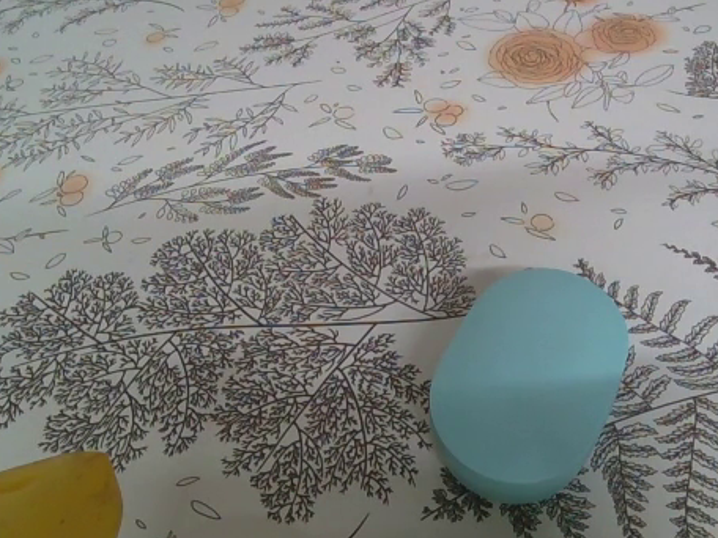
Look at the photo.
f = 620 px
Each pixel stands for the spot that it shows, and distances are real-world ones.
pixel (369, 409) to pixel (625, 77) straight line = 17.1cm
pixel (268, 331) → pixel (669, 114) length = 16.8cm
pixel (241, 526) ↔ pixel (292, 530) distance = 1.3cm
